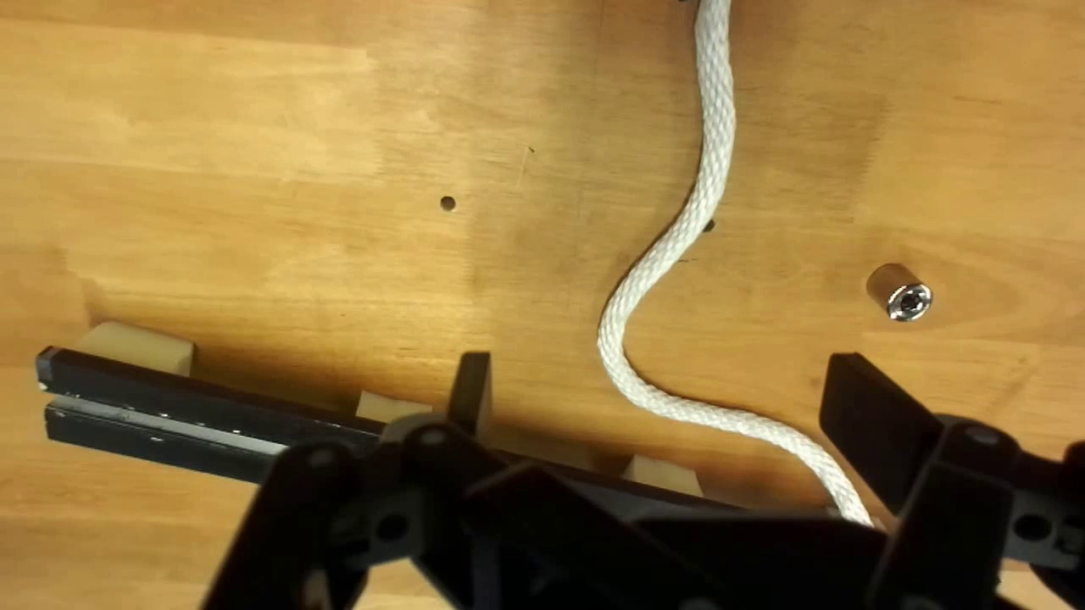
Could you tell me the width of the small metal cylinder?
Somewhere near 26 millimeters.
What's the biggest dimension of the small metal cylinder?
About 38 millimeters, I think.
